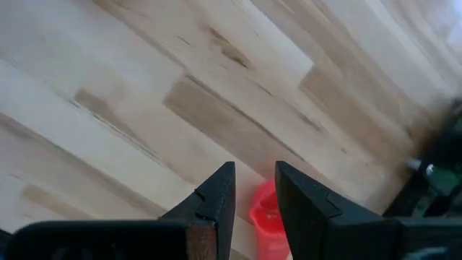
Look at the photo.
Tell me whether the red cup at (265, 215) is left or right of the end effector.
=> The answer is right.
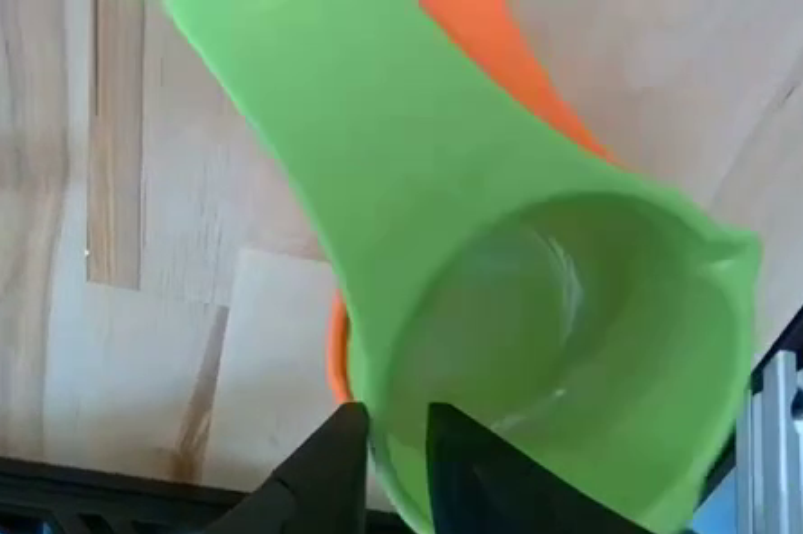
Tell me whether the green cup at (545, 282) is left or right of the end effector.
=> The answer is right.
